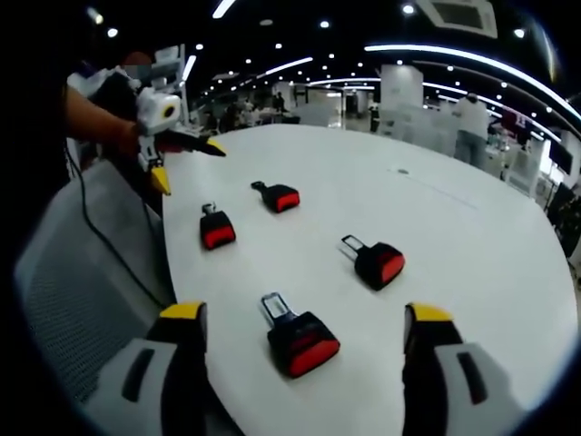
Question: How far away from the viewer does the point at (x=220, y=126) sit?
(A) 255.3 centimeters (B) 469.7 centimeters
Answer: (B) 469.7 centimeters

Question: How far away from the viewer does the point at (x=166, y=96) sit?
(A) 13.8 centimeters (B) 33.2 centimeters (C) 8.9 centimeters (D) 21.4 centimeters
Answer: (D) 21.4 centimeters

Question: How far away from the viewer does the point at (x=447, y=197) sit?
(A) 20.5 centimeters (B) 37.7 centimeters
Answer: (B) 37.7 centimeters

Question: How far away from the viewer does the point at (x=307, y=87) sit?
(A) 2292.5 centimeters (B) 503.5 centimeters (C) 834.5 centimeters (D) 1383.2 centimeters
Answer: (B) 503.5 centimeters

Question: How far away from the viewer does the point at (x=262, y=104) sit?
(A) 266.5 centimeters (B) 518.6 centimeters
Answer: (B) 518.6 centimeters

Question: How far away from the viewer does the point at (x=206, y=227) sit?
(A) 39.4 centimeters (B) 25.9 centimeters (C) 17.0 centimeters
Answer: (B) 25.9 centimeters

